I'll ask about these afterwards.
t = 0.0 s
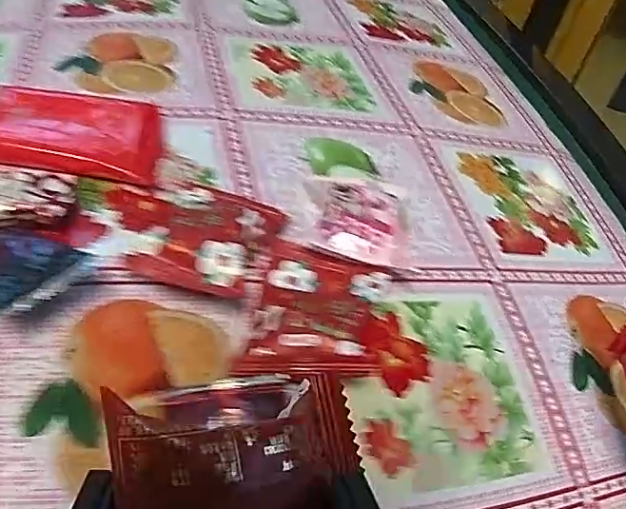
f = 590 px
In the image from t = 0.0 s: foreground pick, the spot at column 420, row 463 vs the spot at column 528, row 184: spot at column 420, row 463
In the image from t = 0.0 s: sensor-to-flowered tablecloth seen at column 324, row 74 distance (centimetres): 40
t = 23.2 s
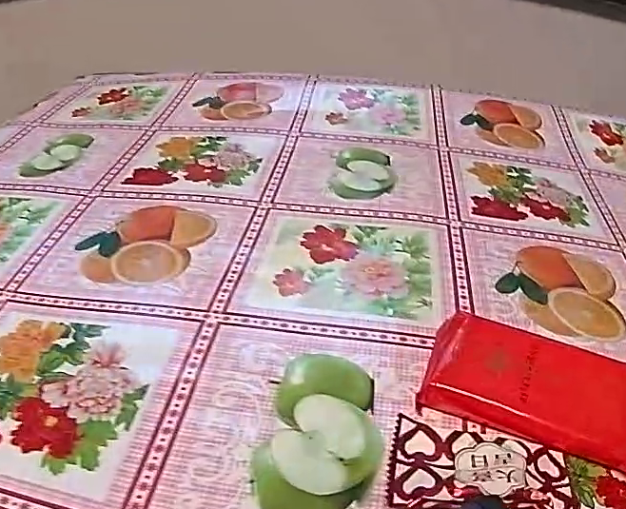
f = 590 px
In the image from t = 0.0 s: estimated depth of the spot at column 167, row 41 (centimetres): 39
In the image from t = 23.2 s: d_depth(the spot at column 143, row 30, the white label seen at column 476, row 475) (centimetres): 102
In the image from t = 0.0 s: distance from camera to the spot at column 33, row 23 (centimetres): 38
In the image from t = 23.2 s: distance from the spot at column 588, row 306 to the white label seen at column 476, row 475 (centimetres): 15
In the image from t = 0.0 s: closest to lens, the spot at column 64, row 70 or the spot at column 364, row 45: spot at column 64, row 70
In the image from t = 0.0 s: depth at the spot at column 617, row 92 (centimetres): 145
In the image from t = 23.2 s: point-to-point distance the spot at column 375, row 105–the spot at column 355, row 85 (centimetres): 4
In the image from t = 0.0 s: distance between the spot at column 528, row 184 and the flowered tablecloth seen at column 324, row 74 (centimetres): 16
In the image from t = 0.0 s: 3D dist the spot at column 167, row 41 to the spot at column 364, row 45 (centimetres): 15
